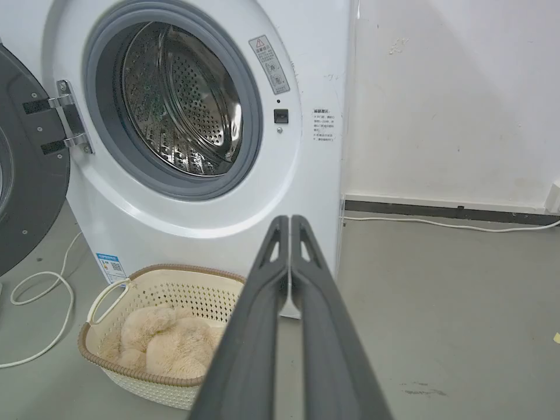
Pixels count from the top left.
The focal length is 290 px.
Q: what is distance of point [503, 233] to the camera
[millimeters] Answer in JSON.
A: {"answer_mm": 919}
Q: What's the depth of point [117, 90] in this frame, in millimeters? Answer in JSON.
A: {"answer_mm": 559}
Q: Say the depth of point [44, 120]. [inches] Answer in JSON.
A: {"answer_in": 19.5}
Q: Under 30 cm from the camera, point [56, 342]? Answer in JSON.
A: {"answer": false}
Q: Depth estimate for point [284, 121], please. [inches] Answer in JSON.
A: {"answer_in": 17.5}
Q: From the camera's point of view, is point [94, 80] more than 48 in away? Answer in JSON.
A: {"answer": false}
